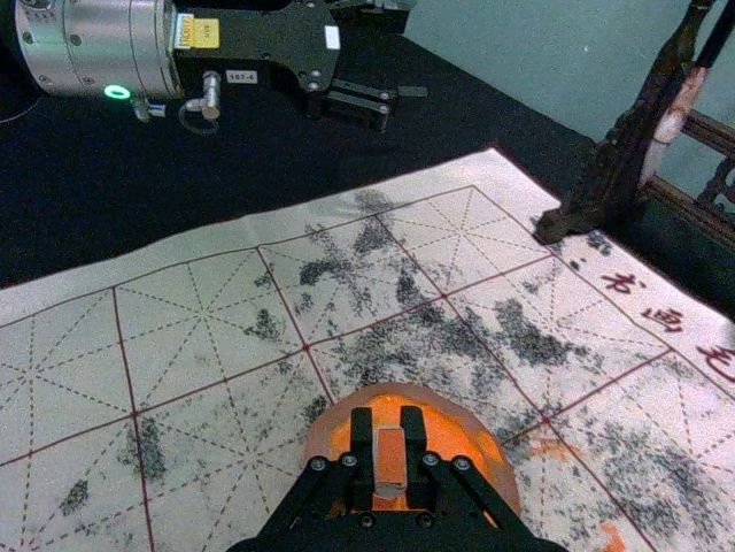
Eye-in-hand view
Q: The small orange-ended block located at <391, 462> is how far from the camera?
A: approx. 5.5 in
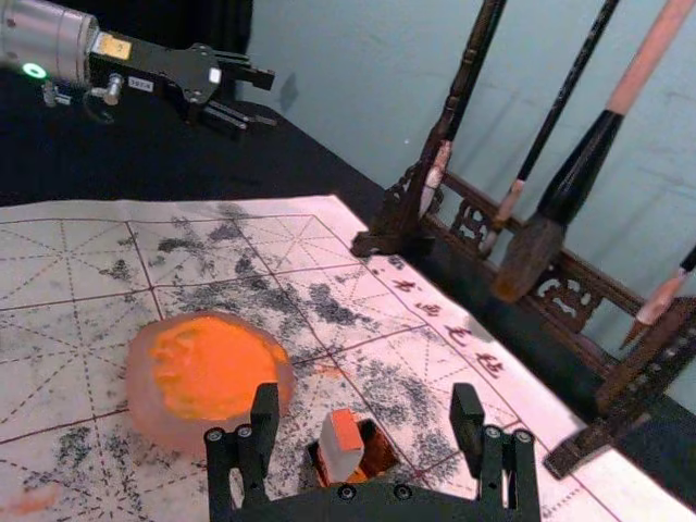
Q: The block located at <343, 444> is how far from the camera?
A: approx. 6.1 in
